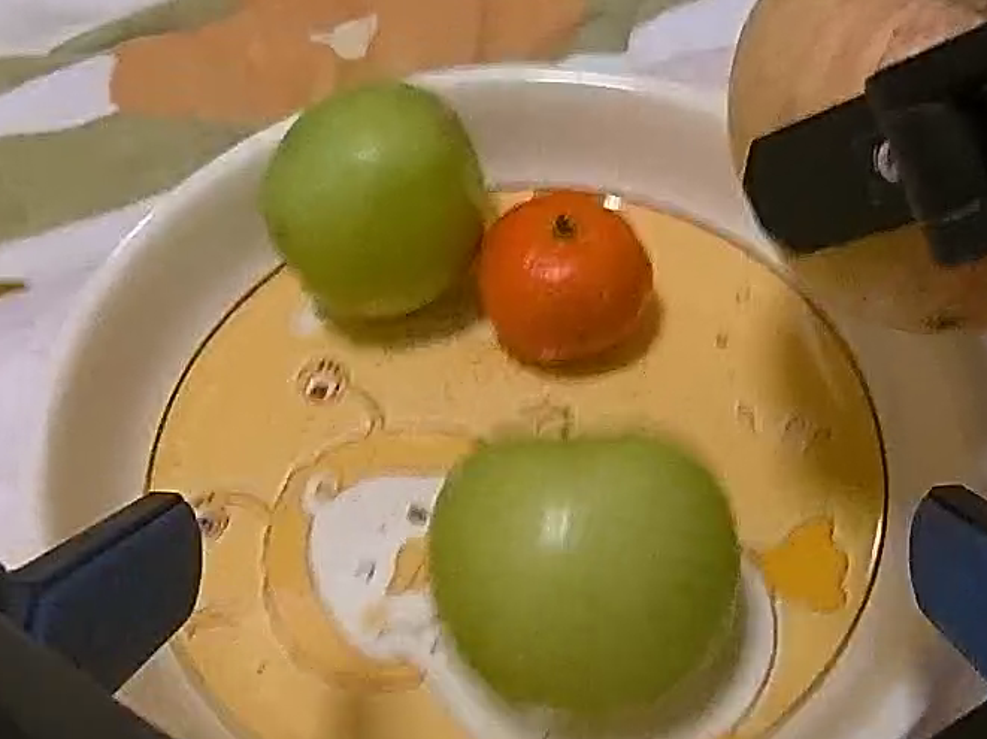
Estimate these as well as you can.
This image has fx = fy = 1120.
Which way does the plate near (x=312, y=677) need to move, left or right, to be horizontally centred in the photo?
Right.

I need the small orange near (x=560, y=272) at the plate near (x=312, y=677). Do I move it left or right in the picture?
Left.

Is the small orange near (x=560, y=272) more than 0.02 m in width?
Yep.

